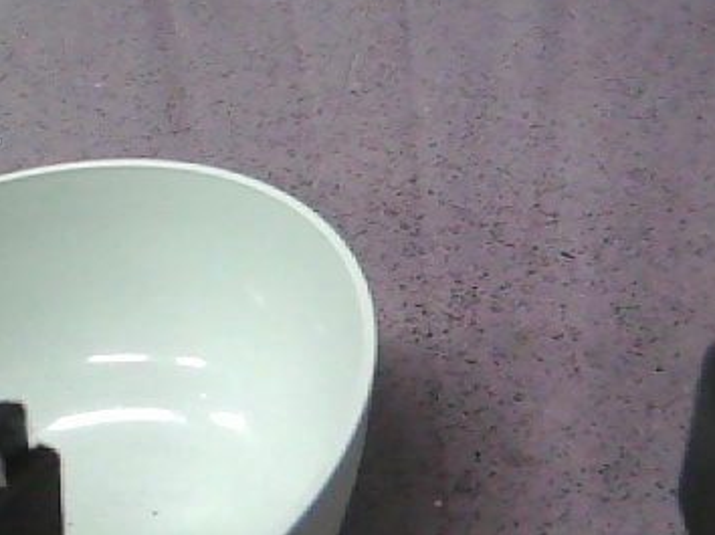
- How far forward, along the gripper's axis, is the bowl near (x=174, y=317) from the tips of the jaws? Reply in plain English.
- 0.226 m more.
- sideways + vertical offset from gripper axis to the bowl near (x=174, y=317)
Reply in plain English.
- Move 0.067 m to the left and 0.100 m down.
